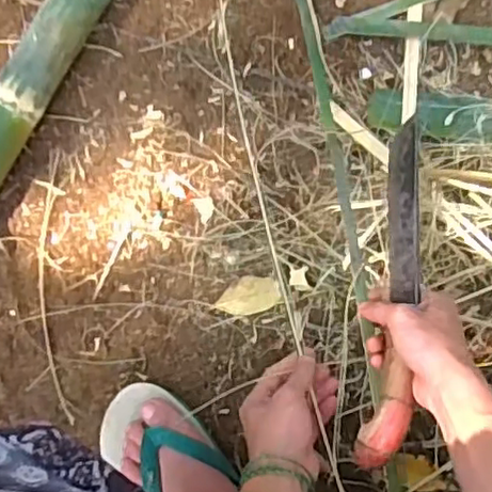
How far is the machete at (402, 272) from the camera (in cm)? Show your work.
Edge pixels: (413, 117), (373, 469)
Real size ≈ 33.2 cm
Apparent size = √((413 - 373)² + (469 - 117)²) = 354 px
Focal length ≈ 670 px
Depth = focal length × real size / apparent size = 670 × 33.2 / 354 = 62.8 cm
